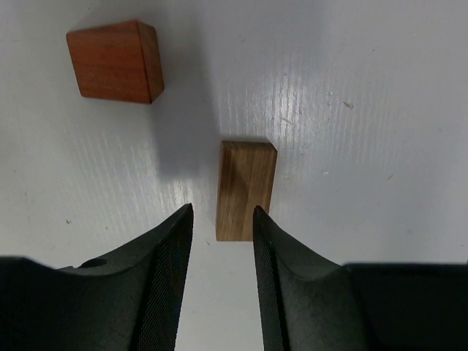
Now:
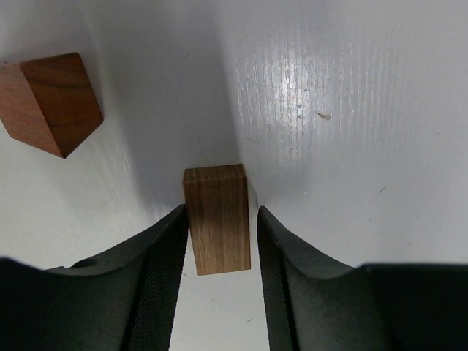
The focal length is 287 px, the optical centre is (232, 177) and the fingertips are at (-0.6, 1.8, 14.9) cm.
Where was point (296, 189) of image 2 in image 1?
[318, 168]
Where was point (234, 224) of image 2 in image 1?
[259, 194]
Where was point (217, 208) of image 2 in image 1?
[247, 177]
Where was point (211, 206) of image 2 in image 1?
[242, 174]
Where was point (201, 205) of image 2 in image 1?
[234, 172]
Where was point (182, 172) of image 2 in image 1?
[220, 143]
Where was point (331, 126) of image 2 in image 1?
[353, 114]
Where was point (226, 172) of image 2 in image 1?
[259, 146]
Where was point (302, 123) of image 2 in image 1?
[329, 109]
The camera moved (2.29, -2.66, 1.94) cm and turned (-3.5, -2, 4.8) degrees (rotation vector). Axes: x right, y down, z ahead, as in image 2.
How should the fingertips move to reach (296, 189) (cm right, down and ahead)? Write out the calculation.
In image 1: (318, 168)
Lens distortion: small
Without the rotation = (318, 168) rotated by (3.5, 2, -4.8) degrees = (328, 142)
Parallax in y = 142 - 189 = -47 px
Pixels from centre = 142 - 177 = -35 px
Depth = (focal length * move down - pixels from centre * move ahead) / parallax = (287 * (-2.66) - (-35) * 1.94) / (-47) = (-763.42 - (-67.9)) / (-47) = -695.52 / (-47) = 14.8 cm
Right of the camera = (x - centre x) * depth / focal length = (296 - 232) * 14.8 / 287 = 3.3 cm
Down from the camera = (y - centre y) * depth / focal length = (189 - 177) * 14.8 / 287 = 0.6 cm
Offset = (right, down, depth) - fingertips = (3.3, 0.6, 14.8) - (-0.6, 1.8, 14.9) = (3.9, -1.2, -0.1) cm
Is that point where the fingertips would close? maybe
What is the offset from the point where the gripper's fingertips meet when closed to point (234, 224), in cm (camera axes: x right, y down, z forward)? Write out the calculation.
In image 1: (259, 194)
Lens distortion: small
Without the rotation = (259, 194) rotated by (3.5, 2, -4.8) degrees = (270, 174)
Parallax in y = 174 - 224 = -50 px
Pixels from centre = 174 - 177 = -3 px
Depth = (focal length * move down - pixels from centre * move ahead) / parallax = (287 * (-2.66) - (-3) * 1.94) / (-50) = (-763.42 - (-5.82)) / (-50) = -757.6 / (-50) = 15.2 cm
Right of the camera = (x - centre x) * depth / focal length = (234 - 232) * 15.2 / 287 = 0.1 cm
Down from the camera = (y - centre y) * depth / focal length = (224 - 177) * 15.2 / 287 = 2.5 cm
Offset = (right, down, depth) - fingertips = (0.1, 2.5, 15.2) - (-0.6, 1.8, 14.9) = (0.7, 0.7, 0.3) cm
Is that point where the fingertips would close? yes
